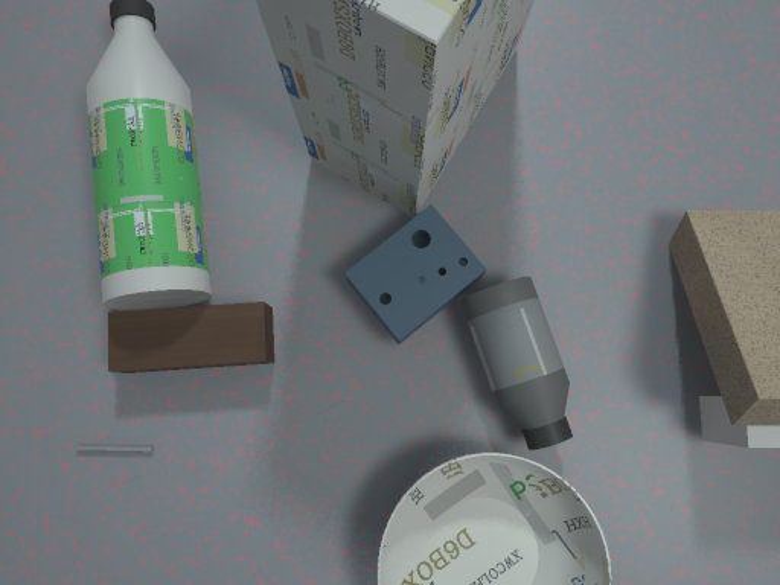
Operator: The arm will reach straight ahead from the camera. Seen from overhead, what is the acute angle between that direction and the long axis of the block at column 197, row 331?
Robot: 87 degrees
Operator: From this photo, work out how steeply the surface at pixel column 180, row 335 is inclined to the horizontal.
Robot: 0 degrees
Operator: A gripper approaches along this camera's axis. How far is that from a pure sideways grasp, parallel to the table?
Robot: 81 degrees
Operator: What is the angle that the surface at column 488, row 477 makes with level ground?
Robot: 38 degrees
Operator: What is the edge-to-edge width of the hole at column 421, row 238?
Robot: 0.013 m
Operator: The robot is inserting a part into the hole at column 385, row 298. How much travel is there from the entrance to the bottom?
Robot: 0.013 m
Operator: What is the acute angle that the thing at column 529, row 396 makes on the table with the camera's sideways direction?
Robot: 72 degrees
